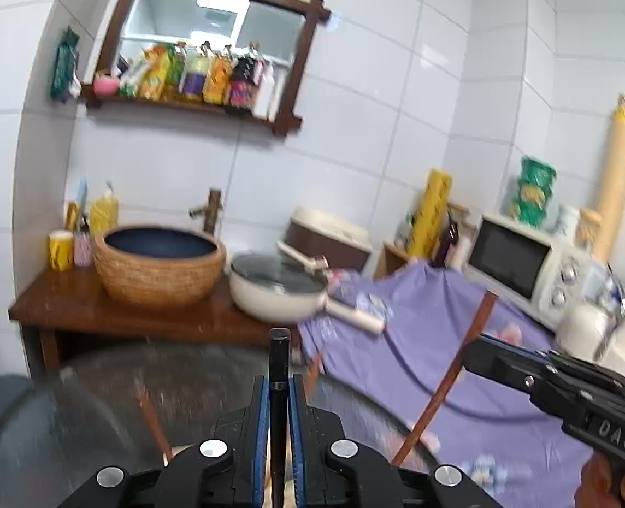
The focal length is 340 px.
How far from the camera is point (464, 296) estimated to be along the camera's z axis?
1.01 meters

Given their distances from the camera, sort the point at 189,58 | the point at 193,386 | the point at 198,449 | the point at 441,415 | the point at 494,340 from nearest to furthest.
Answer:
1. the point at 198,449
2. the point at 494,340
3. the point at 193,386
4. the point at 441,415
5. the point at 189,58

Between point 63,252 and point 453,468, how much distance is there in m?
1.13

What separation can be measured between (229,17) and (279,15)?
0.19 m

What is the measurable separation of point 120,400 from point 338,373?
1.881ft

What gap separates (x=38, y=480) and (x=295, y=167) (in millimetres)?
1192

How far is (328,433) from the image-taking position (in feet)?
0.27

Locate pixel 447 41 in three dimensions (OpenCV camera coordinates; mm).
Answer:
(645, -1009, 1250)

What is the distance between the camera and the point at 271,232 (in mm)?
1272

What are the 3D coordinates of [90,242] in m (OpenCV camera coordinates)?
(-0.698, -0.057, 0.899)

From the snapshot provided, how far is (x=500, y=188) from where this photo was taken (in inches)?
44.62

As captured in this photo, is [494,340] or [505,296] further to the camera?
[505,296]

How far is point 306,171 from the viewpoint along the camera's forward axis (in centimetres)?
124.5

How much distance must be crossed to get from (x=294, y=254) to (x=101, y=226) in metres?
0.65

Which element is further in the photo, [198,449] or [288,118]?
[288,118]

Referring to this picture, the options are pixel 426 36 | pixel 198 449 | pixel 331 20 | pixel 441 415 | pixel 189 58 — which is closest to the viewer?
pixel 198 449

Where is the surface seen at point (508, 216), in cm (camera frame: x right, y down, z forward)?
(71.3, -15.8, 106.4)

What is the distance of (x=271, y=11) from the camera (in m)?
1.00

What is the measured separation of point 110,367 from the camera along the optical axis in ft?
1.77

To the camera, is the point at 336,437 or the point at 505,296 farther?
the point at 505,296

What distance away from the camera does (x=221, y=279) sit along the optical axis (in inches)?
43.48

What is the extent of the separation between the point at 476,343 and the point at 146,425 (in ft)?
1.66

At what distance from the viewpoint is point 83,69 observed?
80.3 cm
